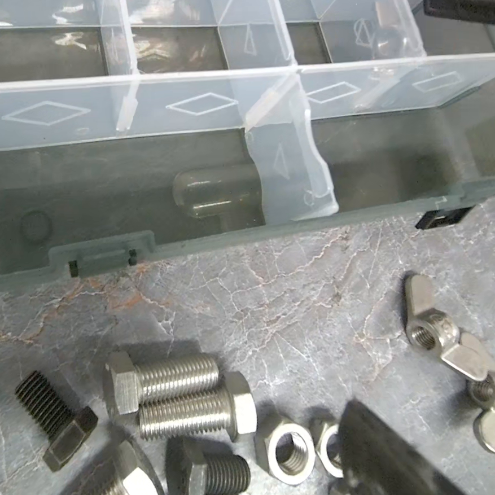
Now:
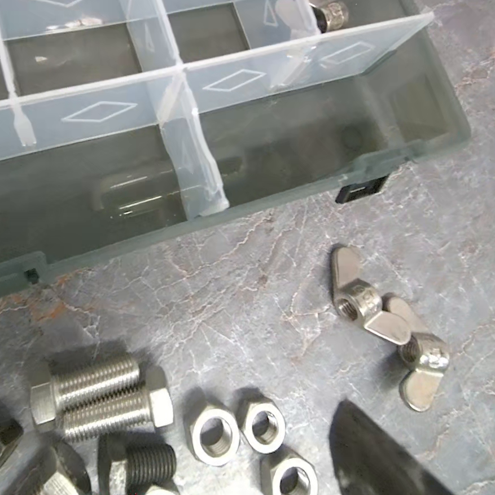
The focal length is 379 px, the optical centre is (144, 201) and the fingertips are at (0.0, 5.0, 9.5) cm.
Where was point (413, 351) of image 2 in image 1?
[488, 390]
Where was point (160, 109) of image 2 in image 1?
[251, 112]
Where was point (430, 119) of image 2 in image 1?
out of view
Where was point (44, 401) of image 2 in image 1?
[128, 391]
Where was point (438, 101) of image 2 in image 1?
out of view
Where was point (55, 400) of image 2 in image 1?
[137, 391]
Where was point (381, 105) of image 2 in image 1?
[456, 140]
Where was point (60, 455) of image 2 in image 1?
[137, 451]
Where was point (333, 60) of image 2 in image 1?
[423, 87]
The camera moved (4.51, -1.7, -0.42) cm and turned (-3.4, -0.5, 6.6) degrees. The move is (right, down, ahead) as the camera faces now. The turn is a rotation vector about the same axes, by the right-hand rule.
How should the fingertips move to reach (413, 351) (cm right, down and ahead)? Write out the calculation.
Same point in image 1: (488, 390)
Lens distortion: small
Without the rotation = (488, 390) rotated by (3.4, 0.5, -6.6) degrees = (504, 324)
Shift in x = 504 - 413 = 91 px
Pixels from centre = 504 - 144 = 360 px
Depth = (focal length × move right - pixels from centre × move ahead) / shift = (379 × 4.51 - 360 × (-0.42)) / 91 = (1709.29 - (-151.2)) / 91 = 1860.49 / 91 = 20.4 cm
Right of the camera ≈ 14.5 cm
Down from the camera ≈ 7.6 cm
From the fingertips = (right, down, depth) - fingertips = (14.5, 7.6, 20.4) - (0.0, 5.0, 9.5) = (14.5, 2.6, 10.9) cm
Between the fingers? no
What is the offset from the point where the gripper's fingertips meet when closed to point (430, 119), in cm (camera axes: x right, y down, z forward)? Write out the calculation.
Same point in image 1: out of view, so can't triangulate
Estimated depth ≈ 20.7 cm
Right of the camera ≈ 15.6 cm
Down from the camera ≈ -4.2 cm
From the fingertips = (right, down, depth) - fingertips = (15.6, -4.2, 20.7) - (0.0, 5.0, 9.5) = (15.6, -9.2, 11.2) cm
Between the fingers? no
